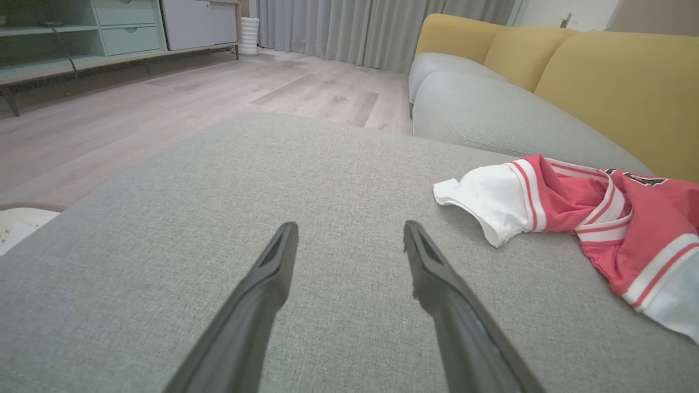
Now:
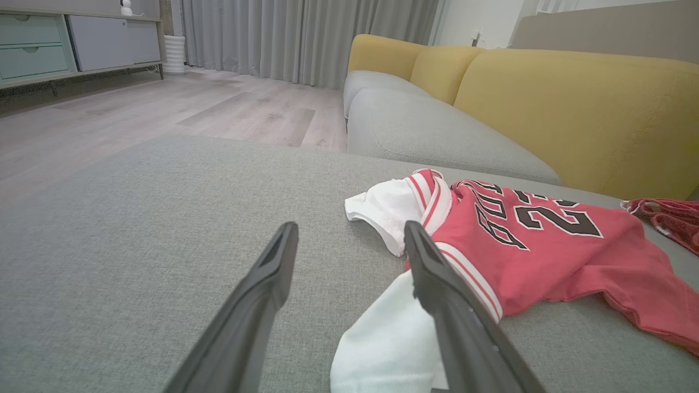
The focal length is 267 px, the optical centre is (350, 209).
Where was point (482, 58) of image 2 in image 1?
[573, 41]
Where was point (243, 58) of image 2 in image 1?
[311, 40]
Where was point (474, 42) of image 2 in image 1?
[563, 23]
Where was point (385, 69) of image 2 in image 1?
[456, 51]
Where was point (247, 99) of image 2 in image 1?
[313, 81]
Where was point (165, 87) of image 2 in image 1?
[240, 67]
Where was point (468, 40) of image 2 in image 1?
[557, 21]
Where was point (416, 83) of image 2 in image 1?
[491, 67]
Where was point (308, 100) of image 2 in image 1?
[371, 83]
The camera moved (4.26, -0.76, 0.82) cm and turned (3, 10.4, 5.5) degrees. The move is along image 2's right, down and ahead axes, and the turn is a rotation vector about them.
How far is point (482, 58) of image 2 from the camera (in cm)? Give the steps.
Same point in image 1: (573, 41)
Lens distortion: too large to triangulate
Depth by eye ≈ 139.8 cm
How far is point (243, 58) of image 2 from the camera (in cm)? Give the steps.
Same point in image 1: (311, 40)
Lens distortion: small
Without the rotation = (311, 40) rotated by (-3, -10.4, -5.5) degrees = (246, 58)
Disparity in x = 246 - 243 = 3 px, too small to triangulate
Depth by eye ≈ 334.5 cm
